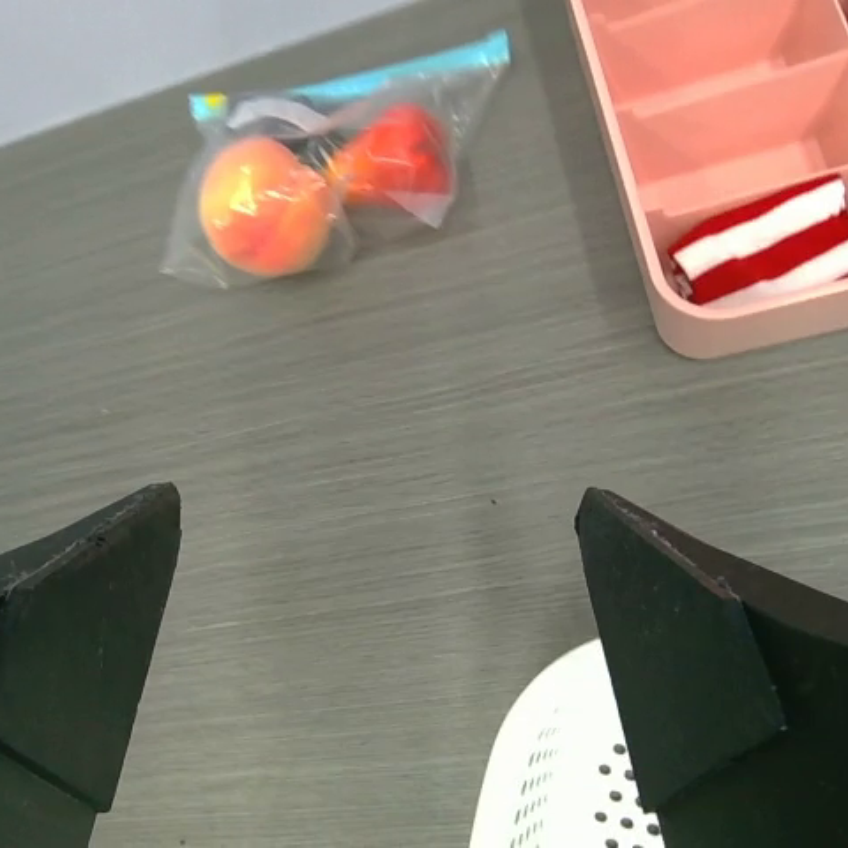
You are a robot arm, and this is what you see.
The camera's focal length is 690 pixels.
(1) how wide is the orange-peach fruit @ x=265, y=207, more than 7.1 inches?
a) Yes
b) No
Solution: b
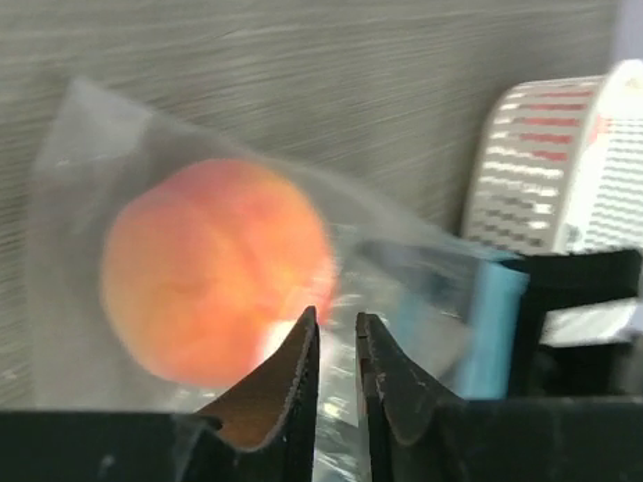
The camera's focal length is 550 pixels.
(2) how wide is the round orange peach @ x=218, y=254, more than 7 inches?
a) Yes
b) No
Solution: b
